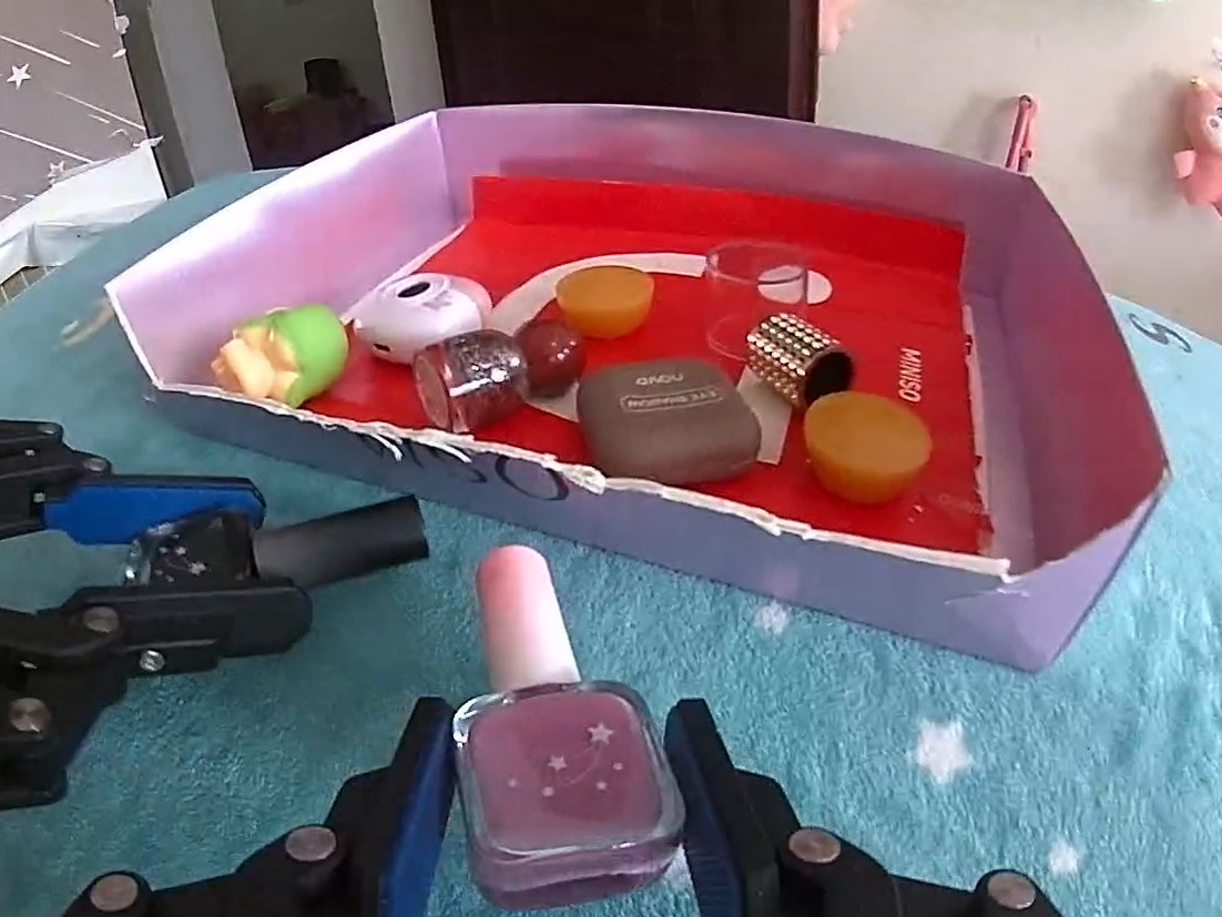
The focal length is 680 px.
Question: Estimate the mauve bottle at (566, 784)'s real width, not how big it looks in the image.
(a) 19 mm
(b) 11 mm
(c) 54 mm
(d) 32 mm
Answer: d

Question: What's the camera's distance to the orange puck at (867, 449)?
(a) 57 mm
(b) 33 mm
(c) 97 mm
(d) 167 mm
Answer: d

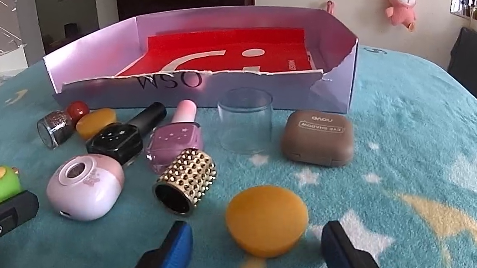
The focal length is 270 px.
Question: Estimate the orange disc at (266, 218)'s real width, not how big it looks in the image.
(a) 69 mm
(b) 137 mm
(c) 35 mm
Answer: c

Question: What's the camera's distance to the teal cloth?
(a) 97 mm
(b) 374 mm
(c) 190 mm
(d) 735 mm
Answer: c

